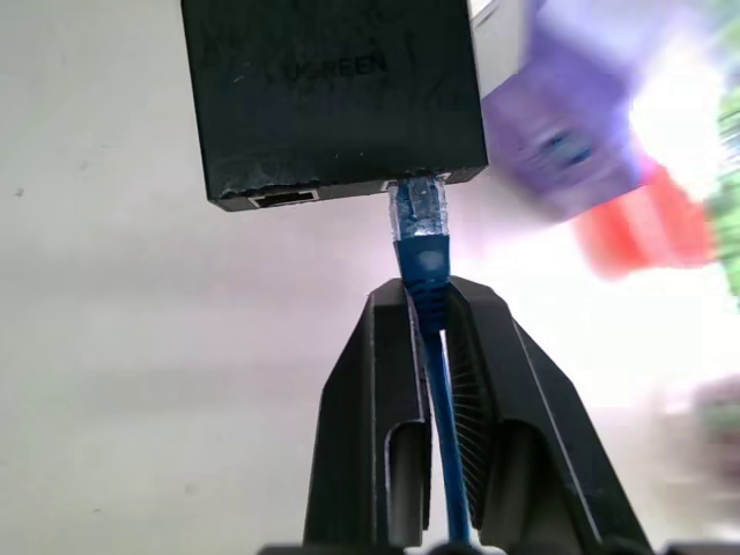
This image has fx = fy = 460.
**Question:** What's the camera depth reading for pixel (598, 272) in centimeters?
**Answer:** Approximately 37.4 centimetres.

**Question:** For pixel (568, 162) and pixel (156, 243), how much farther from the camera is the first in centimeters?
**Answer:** Approximately 12.7 centimetres.

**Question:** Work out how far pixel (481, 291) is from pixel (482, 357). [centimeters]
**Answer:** Approximately 2.3 centimetres.

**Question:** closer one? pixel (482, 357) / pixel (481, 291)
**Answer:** Pixel (482, 357).

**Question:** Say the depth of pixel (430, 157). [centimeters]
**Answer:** Approximately 8.6 centimetres.

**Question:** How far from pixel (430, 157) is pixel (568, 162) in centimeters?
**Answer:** Approximately 24.0 centimetres.

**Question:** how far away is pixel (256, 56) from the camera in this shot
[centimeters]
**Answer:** Approximately 8.4 centimetres.

